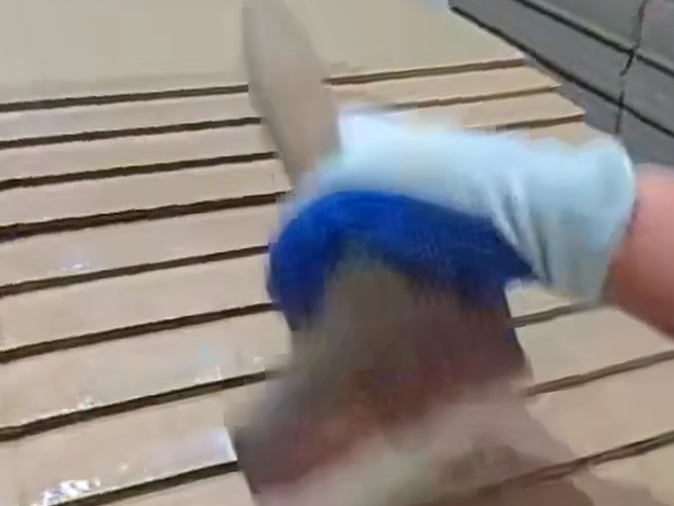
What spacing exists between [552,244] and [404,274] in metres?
0.058

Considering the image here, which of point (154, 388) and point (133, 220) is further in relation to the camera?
point (133, 220)

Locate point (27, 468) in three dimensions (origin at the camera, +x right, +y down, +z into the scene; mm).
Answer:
(-126, 88, 341)

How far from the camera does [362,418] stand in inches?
12.49

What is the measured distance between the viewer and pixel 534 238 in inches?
11.03

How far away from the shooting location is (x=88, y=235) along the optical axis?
1.536 feet

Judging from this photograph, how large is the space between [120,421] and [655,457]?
0.788ft

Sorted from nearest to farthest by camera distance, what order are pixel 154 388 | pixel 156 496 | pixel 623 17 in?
pixel 156 496, pixel 154 388, pixel 623 17

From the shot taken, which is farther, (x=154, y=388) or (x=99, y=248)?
(x=99, y=248)

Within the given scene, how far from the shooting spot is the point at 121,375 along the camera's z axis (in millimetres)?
383

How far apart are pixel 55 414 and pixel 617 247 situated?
240mm

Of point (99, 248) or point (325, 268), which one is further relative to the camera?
point (99, 248)

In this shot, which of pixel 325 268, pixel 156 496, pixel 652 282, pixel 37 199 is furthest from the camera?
pixel 37 199

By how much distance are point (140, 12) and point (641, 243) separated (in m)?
1.207

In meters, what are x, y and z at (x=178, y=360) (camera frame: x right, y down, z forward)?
(-0.073, 0.050, 0.389)

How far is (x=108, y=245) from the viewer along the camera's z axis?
1.537ft

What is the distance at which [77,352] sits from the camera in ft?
1.284

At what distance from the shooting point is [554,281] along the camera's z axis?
285 mm

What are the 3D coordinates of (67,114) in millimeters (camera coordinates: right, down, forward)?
(-161, -83, 509)

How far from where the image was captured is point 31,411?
1.190 feet

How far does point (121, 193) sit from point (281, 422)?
0.705 feet

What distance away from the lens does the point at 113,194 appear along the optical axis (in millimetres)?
472

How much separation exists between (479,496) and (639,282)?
0.139 metres
